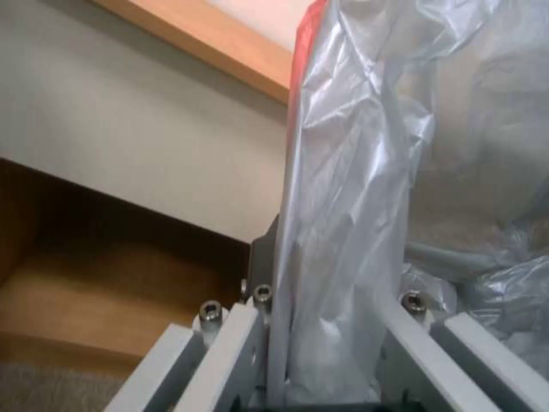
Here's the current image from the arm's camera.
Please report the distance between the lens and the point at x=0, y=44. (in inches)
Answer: I'd say 10.0 inches.
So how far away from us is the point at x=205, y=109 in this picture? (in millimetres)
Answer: 305 millimetres or so.
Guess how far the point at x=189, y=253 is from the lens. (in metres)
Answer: Estimated at 0.635 metres.
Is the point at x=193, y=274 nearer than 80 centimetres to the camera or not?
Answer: yes
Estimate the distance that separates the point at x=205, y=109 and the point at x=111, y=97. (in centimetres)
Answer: My estimate is 9.6 centimetres.
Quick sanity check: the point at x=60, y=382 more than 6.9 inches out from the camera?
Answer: yes
